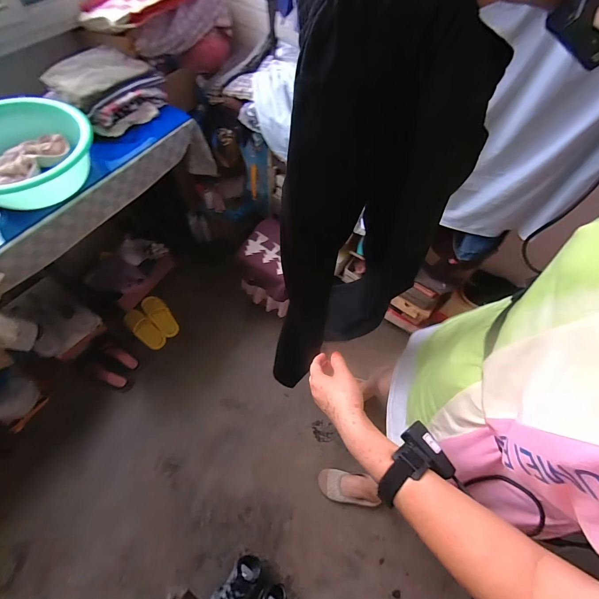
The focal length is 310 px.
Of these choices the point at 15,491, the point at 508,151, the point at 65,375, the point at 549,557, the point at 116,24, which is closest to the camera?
the point at 549,557

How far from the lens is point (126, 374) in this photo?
51.13 inches

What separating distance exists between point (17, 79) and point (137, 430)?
1.326 meters

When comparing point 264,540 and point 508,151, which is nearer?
point 508,151

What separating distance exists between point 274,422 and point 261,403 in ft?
0.312

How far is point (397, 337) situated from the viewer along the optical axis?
146.0 cm

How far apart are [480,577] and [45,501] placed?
1.362 m

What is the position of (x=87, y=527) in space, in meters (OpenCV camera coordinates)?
(-0.719, 0.773, 1.059)

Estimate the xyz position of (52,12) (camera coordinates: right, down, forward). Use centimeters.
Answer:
(-74.9, -87.0, 94.8)

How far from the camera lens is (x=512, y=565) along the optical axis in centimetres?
28.3

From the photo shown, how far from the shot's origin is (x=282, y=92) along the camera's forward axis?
972 mm

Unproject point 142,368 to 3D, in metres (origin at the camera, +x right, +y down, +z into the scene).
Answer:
(-0.660, 0.291, 1.315)

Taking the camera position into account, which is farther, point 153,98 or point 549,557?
point 153,98

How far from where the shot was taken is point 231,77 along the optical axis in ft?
3.662

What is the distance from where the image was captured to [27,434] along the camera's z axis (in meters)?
1.117

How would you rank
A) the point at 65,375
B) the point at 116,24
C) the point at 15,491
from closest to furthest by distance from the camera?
the point at 116,24, the point at 15,491, the point at 65,375

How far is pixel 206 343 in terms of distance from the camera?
4.590 ft

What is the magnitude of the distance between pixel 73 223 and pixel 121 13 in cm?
64.8

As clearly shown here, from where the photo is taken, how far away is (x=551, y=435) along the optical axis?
9.82 inches

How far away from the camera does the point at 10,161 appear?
2.584 ft

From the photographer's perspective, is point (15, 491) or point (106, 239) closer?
point (15, 491)

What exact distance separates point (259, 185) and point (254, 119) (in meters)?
0.314

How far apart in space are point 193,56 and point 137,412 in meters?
1.401
